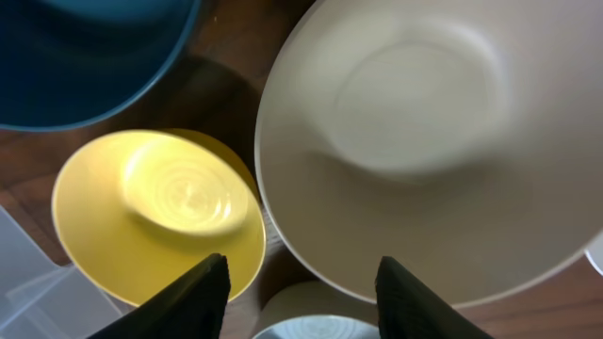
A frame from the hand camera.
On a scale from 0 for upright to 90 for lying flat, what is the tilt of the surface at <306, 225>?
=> 18 deg.
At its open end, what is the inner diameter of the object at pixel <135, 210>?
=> 4.5 inches.
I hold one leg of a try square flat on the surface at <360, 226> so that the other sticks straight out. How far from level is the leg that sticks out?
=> 21 deg.
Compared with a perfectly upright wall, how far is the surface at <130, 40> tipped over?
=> 83 deg.
